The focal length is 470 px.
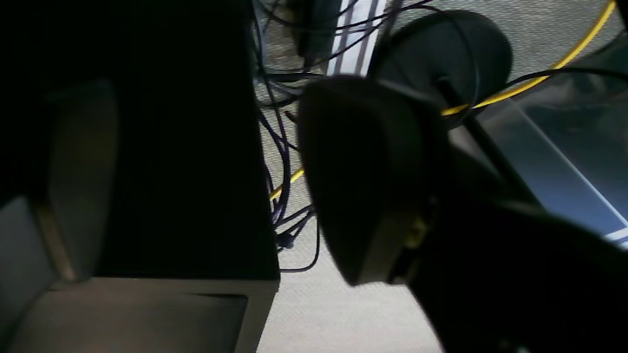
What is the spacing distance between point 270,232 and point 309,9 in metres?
0.41

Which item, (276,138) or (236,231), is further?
(276,138)

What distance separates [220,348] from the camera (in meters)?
0.28

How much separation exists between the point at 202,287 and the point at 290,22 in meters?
0.47

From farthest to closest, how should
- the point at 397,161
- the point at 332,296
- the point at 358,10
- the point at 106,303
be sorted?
the point at 332,296 > the point at 358,10 > the point at 106,303 > the point at 397,161

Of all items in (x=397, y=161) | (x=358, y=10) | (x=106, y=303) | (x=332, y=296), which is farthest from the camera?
(x=332, y=296)

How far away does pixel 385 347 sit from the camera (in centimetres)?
122.1

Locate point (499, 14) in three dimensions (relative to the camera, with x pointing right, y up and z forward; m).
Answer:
(0.255, 0.230, 0.698)

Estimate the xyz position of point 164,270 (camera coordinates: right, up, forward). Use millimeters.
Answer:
(-75, -47, 229)

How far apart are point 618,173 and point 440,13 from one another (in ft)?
0.96

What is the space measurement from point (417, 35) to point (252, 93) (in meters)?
0.39

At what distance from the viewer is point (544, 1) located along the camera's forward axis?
2.284 feet

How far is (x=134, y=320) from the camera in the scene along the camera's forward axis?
0.814 ft

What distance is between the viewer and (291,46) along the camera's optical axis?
2.125ft

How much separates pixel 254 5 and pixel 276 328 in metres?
0.77

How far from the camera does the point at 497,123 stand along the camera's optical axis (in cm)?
71.3

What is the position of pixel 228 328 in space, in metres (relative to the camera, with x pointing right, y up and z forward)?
(-0.049, -0.085, 0.267)

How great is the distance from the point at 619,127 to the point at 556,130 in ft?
0.23

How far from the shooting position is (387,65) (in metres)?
0.68

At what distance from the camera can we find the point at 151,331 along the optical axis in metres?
0.26

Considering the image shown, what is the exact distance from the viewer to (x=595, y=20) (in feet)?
2.39

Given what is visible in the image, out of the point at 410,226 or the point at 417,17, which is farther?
the point at 417,17

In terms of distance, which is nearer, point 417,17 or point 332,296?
point 417,17
